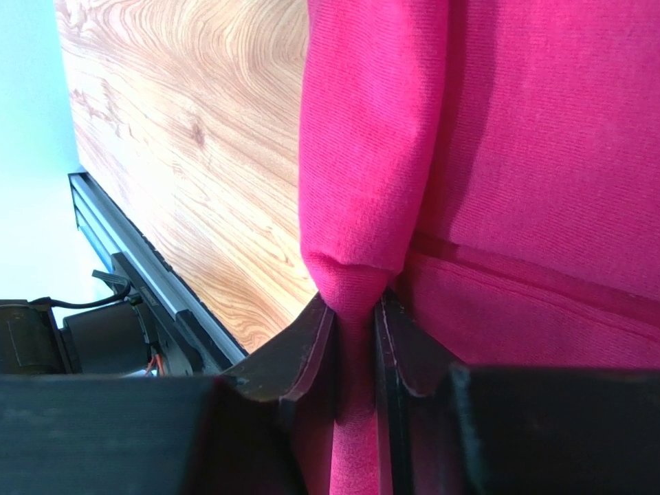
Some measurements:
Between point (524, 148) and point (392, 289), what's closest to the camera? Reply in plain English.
Point (524, 148).
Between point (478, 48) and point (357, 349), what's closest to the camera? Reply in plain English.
Point (478, 48).
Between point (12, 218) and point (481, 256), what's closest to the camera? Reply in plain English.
Point (481, 256).
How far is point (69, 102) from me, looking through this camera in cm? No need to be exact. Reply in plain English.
It's about 51 cm away.
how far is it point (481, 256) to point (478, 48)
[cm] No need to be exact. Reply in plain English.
~5 cm
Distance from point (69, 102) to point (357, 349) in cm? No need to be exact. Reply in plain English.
Looks like 53 cm.
